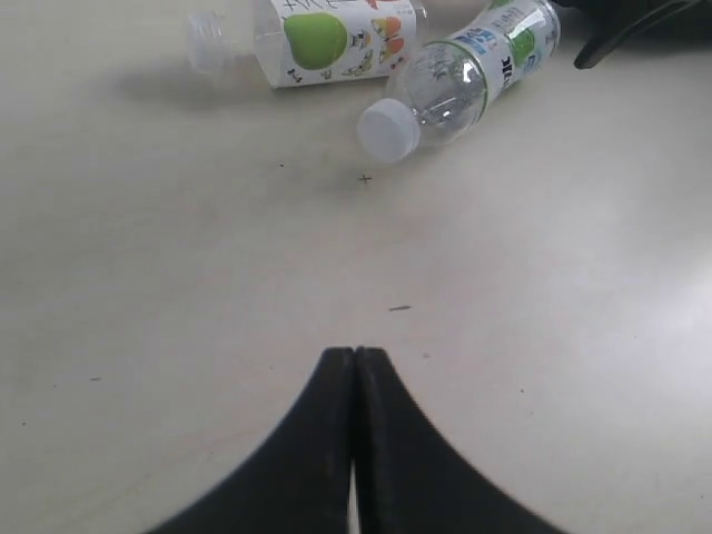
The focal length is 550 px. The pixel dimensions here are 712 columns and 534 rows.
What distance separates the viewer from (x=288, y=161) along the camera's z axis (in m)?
0.39

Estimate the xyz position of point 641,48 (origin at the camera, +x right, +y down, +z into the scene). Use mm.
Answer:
(302, -204, 582)

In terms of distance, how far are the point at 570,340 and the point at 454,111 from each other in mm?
168

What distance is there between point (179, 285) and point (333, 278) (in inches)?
3.47

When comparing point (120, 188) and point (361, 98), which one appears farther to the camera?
point (361, 98)

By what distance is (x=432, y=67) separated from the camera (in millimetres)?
371

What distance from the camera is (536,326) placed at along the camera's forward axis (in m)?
0.34

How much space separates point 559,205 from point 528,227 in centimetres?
3.9

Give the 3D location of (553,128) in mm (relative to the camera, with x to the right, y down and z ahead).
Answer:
(169, -96, 466)

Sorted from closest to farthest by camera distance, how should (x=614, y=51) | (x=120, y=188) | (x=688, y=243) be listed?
(x=120, y=188), (x=688, y=243), (x=614, y=51)

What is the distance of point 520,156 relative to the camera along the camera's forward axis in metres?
0.43

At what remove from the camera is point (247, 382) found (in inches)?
11.06

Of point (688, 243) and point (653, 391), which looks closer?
point (653, 391)

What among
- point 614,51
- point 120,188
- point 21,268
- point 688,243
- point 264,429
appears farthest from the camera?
point 614,51

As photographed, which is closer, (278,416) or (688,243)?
(278,416)

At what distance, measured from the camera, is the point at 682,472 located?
0.29m

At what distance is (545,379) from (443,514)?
0.28m

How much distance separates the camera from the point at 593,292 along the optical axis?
36.1 centimetres

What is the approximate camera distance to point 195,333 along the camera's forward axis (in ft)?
0.96

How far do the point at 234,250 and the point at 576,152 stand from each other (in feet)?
0.96

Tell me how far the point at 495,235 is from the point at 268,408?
0.19 metres

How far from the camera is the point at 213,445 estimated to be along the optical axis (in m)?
0.26

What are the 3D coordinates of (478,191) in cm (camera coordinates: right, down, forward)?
(9.1, -3.7, 40.0)
